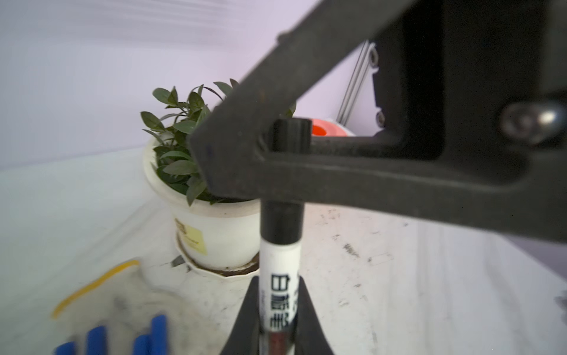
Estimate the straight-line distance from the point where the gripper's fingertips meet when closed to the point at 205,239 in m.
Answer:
0.14

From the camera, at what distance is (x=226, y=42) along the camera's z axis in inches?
15.73

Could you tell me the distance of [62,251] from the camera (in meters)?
0.26

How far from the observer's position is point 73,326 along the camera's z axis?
0.663 feet

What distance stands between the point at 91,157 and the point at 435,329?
613 millimetres

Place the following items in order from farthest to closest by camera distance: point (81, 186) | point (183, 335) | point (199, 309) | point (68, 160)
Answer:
point (68, 160)
point (81, 186)
point (199, 309)
point (183, 335)

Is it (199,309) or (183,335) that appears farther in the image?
(199,309)

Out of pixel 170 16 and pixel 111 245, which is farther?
pixel 170 16

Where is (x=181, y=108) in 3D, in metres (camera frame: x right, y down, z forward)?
(-0.088, -0.057, 0.182)

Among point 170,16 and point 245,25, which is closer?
point 170,16

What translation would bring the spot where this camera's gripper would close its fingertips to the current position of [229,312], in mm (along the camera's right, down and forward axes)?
(-58, 104, 147)

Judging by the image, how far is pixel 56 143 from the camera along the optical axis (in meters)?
0.34

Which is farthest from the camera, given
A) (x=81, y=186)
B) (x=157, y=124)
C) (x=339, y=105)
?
(x=339, y=105)

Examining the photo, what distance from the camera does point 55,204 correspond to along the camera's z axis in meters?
0.30

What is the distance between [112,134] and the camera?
376 millimetres

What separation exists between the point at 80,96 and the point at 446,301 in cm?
64.2

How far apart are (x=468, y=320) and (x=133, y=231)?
1.624 ft

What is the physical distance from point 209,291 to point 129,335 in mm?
83

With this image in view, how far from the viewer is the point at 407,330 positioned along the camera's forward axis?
10.15 inches

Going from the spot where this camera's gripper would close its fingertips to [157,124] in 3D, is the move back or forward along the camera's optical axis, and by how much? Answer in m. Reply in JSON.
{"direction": "forward", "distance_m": 0.091}

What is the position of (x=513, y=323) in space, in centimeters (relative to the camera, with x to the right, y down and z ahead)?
(33.9, 20.0, 28.7)

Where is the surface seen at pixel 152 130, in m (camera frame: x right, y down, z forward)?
(-0.124, -0.041, 0.197)

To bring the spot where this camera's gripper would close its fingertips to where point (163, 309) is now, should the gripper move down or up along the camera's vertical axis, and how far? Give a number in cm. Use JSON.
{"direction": "down", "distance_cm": 9.2}

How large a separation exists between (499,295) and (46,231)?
68.0 cm

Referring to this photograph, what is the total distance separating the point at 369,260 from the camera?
0.33 metres

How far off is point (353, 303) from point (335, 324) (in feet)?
0.13

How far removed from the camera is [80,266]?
25.0 cm
